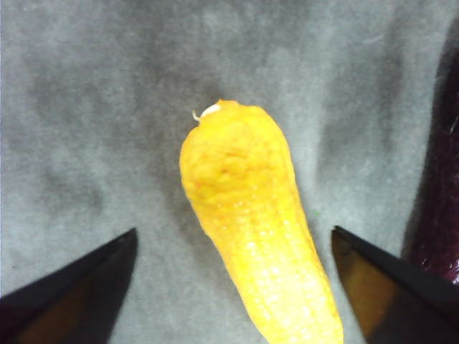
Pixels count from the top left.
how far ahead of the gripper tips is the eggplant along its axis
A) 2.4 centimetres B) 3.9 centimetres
A) 2.4 centimetres
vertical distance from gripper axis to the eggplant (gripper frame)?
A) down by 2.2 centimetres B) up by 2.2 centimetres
A) down by 2.2 centimetres
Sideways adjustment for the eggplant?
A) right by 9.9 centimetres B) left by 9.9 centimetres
A) right by 9.9 centimetres
